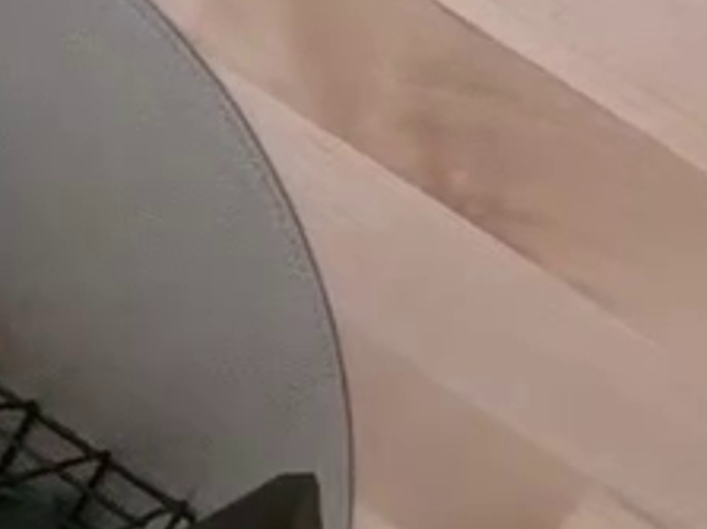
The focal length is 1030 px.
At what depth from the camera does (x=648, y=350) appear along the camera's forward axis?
293 mm

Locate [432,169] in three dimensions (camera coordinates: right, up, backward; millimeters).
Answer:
(25, 28, -306)

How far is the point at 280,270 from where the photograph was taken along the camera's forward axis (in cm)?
32.3

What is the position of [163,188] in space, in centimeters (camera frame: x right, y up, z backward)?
(-5.6, 2.3, -33.1)

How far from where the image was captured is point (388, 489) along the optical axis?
323 mm

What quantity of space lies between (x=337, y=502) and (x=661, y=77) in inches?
6.50

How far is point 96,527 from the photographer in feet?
1.153

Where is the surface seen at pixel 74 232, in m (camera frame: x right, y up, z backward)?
(-0.086, 0.009, -0.341)

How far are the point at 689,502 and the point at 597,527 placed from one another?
1.17 inches

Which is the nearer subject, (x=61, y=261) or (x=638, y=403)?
(x=638, y=403)

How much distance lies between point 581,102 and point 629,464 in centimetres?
10.9

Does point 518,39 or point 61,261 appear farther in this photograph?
point 61,261

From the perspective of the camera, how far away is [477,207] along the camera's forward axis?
30.3 cm

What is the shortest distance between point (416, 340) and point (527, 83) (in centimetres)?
8.4

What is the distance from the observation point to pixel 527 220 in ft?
0.982

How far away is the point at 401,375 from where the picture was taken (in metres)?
0.316

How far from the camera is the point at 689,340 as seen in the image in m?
0.290

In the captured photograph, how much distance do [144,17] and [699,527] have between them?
228 millimetres

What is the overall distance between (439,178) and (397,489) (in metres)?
0.099

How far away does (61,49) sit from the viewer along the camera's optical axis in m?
0.334
